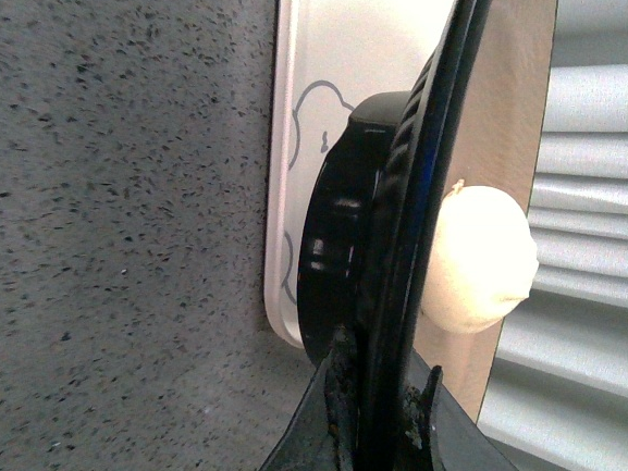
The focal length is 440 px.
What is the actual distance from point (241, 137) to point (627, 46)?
38.4cm

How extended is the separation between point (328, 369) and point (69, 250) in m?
0.089

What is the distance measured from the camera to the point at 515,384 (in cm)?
46.5

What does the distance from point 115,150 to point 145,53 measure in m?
0.032

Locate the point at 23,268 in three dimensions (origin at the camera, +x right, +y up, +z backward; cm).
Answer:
(-7.8, -0.9, -11.7)

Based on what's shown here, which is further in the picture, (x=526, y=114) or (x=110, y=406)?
(x=526, y=114)

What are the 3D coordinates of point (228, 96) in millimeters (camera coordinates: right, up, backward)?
(-33, 54, -168)

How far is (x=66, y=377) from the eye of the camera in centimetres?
13.1

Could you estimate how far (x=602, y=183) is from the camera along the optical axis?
0.368 metres

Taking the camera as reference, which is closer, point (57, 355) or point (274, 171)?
point (57, 355)

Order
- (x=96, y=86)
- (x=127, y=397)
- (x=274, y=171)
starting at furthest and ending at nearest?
(x=274, y=171)
(x=127, y=397)
(x=96, y=86)

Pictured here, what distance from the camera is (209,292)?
6.85 inches

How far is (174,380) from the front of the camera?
0.165 m

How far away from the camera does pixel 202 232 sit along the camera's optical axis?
0.167m

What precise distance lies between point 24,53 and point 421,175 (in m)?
0.107

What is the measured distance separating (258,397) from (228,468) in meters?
0.033

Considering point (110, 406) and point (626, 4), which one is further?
point (626, 4)

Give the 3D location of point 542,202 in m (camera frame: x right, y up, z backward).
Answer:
(0.213, 0.031, -0.400)

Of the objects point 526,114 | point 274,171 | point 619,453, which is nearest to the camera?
point 274,171

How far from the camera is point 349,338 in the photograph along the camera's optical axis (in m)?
0.091

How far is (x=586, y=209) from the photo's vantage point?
1.233 feet

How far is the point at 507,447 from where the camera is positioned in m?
0.486

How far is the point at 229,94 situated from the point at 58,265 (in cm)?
8.7
